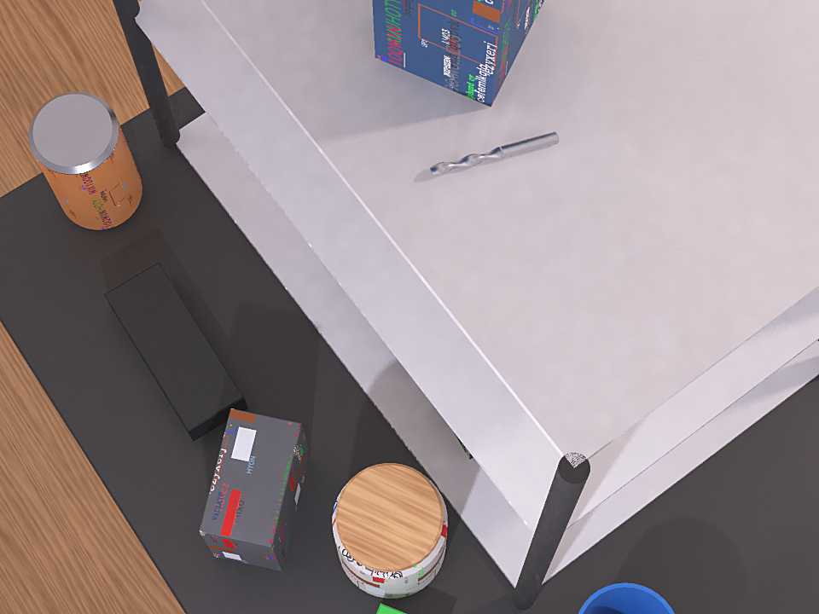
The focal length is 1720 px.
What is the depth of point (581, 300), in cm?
88.3
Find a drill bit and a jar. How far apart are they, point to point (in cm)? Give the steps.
Drill bit: pixel (498, 153), depth: about 90.4 cm
Jar: pixel (390, 530), depth: about 116.5 cm
Gap in the image plane: about 24.0 cm
Depth gap = 116.5 - 90.4 = 26.1 cm
Straight-line distance = sqrt(gap in the image plane^2 + depth gap^2) = sqrt(24.0^2 + 26.1^2) = 35.5 cm
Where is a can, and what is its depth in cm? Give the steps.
Location: (86, 159)
Opposite edges: (47, 180), (125, 141)
Size in pixels = sqrt((125 - 47)^2 + (180 - 141)^2) = 87 px
True size: about 6.4 cm
Depth = focal length * true size / size in pixels = 1720 * 6.4 / 87 = 126.5 cm
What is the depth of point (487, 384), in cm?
109.0
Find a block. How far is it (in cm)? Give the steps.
Location: (176, 350)
Opposite edges: (149, 367), (203, 334)
Size in pixels = sqrt((203 - 149)^2 + (367 - 334)^2) = 63 px
True size: about 4.8 cm
Depth = focal length * true size / size in pixels = 1720 * 4.8 / 63 = 131.0 cm
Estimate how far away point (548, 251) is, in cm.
89.2
